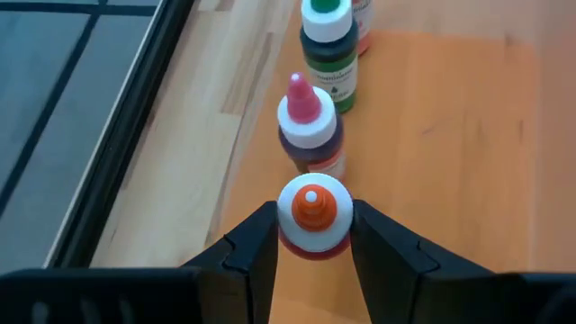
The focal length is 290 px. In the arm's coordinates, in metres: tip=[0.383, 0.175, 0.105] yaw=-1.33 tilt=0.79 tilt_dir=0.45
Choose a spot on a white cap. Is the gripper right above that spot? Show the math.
White cap: at (327, 26)
Going straight down, the gripper lands at: (316, 215)
Error right in the image ≈ 0.009 m
Error up in the image ≈ 0.103 m
Image right, in the arm's axes = (cos(yaw), sin(yaw)) = (cos(-1.33), sin(-1.33)) = (0.238, -0.971)
Image up, in the arm's axes = (-sin(yaw), cos(yaw)) = (0.971, 0.238)
Move = error right × image right + error up × image up = 0.009 × (0.238, -0.971) + 0.103 × (0.971, 0.238) = (0.102, 0.016) m
Target = tip + move = (0.383, 0.175) + (0.102, 0.016) = (0.485, 0.191) m
Length of the move = √(0.102² + 0.016²) = 0.103 m
Lined up (within 0.02 m)? 0.103 ≥ 0.02, so no
